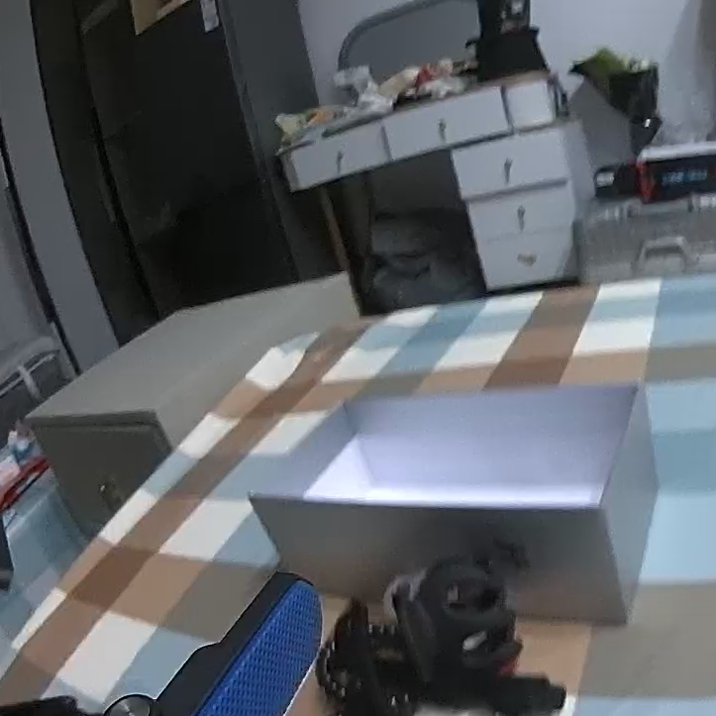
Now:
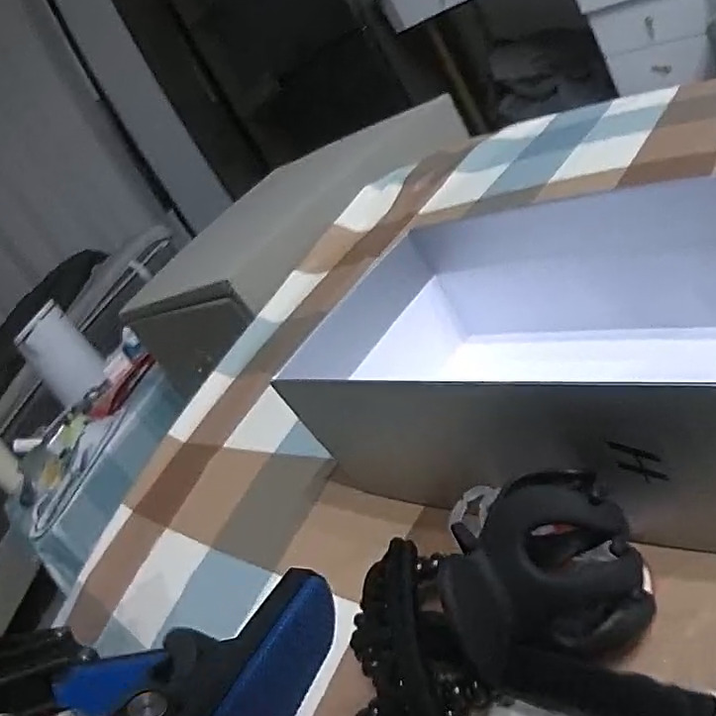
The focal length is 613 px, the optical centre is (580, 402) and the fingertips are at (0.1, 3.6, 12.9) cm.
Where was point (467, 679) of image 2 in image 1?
[401, 694]
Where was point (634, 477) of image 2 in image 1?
[509, 565]
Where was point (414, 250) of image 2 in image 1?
[345, 416]
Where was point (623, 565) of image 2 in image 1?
[505, 614]
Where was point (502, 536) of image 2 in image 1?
[430, 592]
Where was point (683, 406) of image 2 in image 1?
[539, 520]
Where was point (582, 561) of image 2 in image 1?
[482, 607]
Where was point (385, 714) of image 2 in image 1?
[348, 711]
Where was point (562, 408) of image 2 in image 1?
[467, 521]
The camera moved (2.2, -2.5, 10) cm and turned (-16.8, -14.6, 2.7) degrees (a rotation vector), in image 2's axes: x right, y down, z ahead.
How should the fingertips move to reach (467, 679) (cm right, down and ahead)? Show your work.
Same point in image 1: (401, 694)
Lens distortion: too large to triangulate
Depth ≈ 14.7 cm
Right of the camera ≈ -2.9 cm
Down from the camera ≈ 7.3 cm
From the fingertips = (right, down, depth) - fingertips = (-2.9, 7.3, 14.7) - (0.1, 3.6, 12.9) = (-3.0, 3.7, 1.8) cm
Between the fingers? no
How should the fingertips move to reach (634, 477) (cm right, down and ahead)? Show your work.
Same point in image 1: (509, 565)
Lens distortion: too large to triangulate
Depth ≈ 15.1 cm
Right of the camera = (x - centre x) * depth / focal length = (634 - 580) * 15.1 / 613 = 1.3 cm
Down from the camera = (y - centre y) * depth / focal length = (477 - 402) * 15.1 / 613 = 1.8 cm
From the fingertips = (right, down, depth) - fingertips = (1.3, 1.8, 15.1) - (0.1, 3.6, 12.9) = (1.2, -1.8, 2.2) cm
Between the fingers? no
